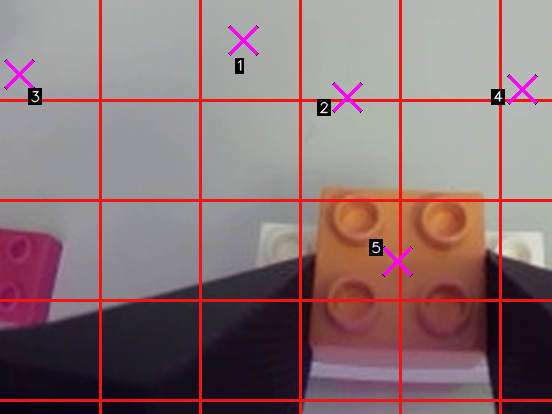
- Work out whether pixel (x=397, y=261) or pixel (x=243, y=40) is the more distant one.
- pixel (x=243, y=40)
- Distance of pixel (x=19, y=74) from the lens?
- 23.3 cm
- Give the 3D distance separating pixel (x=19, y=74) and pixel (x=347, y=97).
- 14.1 cm
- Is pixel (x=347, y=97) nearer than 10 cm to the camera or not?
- no
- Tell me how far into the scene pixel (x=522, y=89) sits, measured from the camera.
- 18.4 cm
